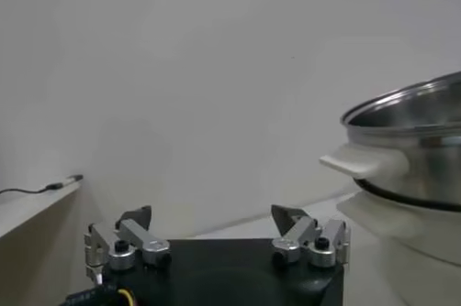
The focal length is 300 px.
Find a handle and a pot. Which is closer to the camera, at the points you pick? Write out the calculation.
Handle: at (360, 161), depth ≈ 27.4 cm
Pot: at (412, 155), depth ≈ 24.6 cm
Depths: 24.6 < 27.4
Closer to the camera: pot
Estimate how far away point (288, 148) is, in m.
0.667
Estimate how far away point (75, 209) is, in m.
0.729
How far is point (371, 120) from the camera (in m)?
0.406
